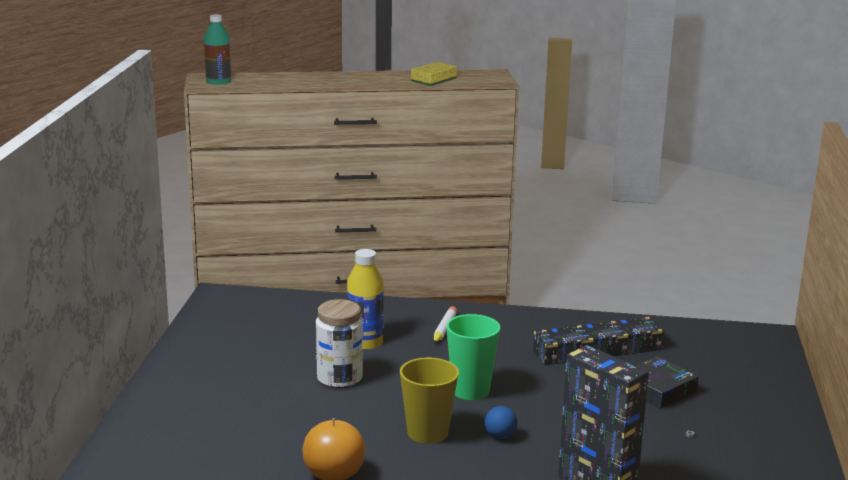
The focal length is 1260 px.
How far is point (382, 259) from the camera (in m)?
3.532
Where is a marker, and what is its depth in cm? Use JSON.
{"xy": [441, 326], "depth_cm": 193.6}
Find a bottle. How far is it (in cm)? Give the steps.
Pixel: (367, 296)
Endpoints: (365, 249), (365, 348)
Size in pixels = 348 - 249 = 99 px
Real size ≈ 15.2 cm
Depth = focal length · real size / size in pixels = 1260 · 15.2 / 99 = 193.5 cm
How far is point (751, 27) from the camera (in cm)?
488.1
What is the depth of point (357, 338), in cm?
176.1
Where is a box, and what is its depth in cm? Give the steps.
Pixel: (602, 417)
Endpoints: (563, 411), (643, 417)
Size in pixels = √((643 - 563)² + (417 - 411)²) = 80 px
Real size ≈ 10.0 cm
Depth = focal length · real size / size in pixels = 1260 · 10.0 / 80 = 157.5 cm
